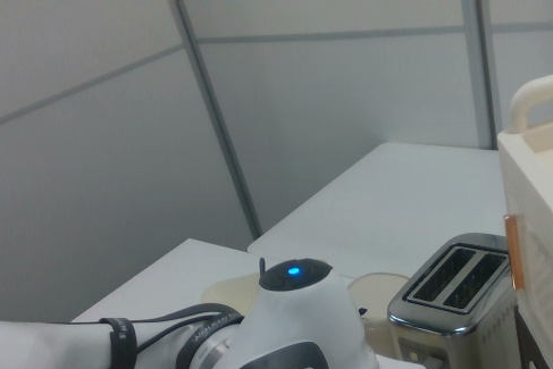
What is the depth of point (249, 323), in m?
0.625
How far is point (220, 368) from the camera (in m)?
0.610
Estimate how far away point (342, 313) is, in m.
0.644
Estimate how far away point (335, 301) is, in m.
0.637
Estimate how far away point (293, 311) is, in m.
0.619
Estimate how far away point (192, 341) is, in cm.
65.8
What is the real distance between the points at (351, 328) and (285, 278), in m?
0.080
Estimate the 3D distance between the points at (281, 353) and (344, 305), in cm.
7.6
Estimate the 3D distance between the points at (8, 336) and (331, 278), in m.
0.269
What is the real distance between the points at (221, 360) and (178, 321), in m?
0.093
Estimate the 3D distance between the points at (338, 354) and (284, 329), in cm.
6.4
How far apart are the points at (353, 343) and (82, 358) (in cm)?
24.4
